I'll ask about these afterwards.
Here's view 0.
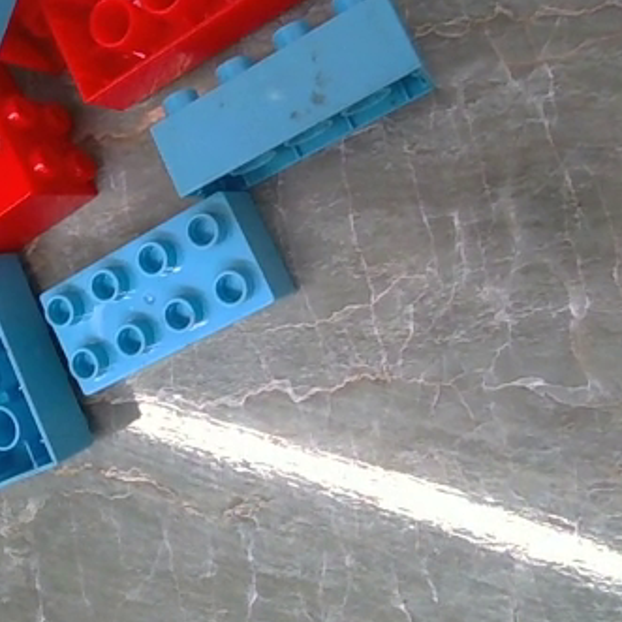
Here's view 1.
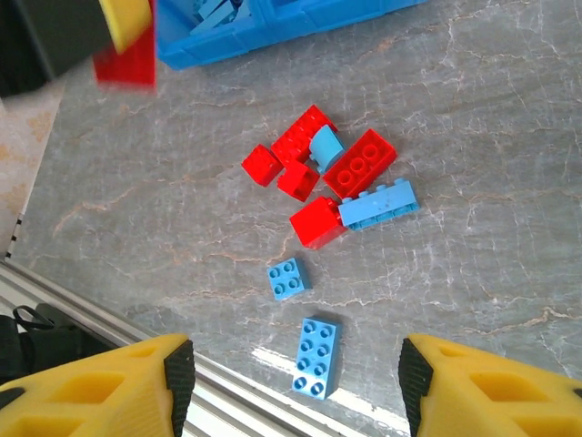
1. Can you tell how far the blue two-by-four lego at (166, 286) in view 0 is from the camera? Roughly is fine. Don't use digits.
eight inches
